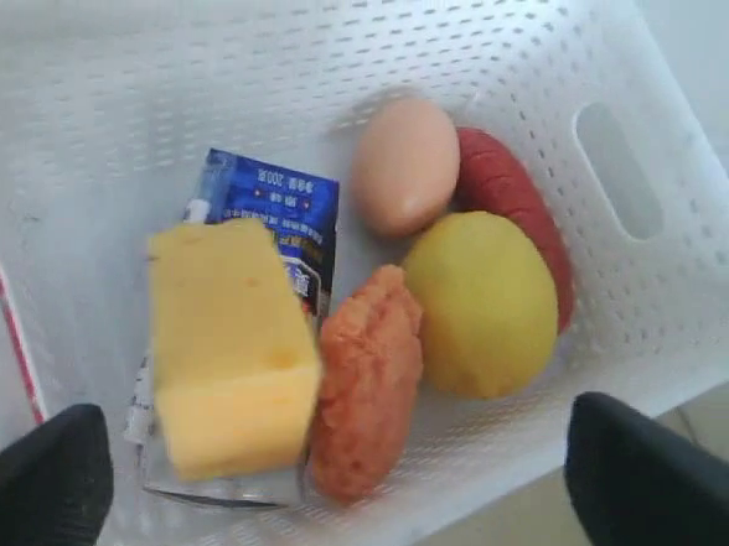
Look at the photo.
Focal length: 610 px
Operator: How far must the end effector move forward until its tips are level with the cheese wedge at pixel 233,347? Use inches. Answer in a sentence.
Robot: The cheese wedge at pixel 233,347 lies ahead of the gripper tips, along the gripper axis, by 0.7 inches.
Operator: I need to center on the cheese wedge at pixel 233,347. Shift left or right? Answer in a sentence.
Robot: To center on the cheese wedge at pixel 233,347, the arm must translate left.
